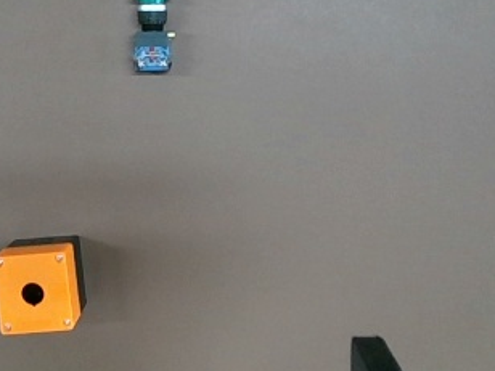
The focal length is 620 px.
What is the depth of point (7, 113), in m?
0.647
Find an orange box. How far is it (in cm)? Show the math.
Location: (39, 273)
Opposite edges: (35, 240), (43, 331)
Size in pixels = √((43 - 35)² + (331 - 240)²) = 91 px
Real size ≈ 8.9 cm
Distance = focal length · real size / size in pixels = 620 · 8.9 / 91 = 60.6 cm
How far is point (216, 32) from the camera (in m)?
0.635
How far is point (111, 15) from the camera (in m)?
0.636
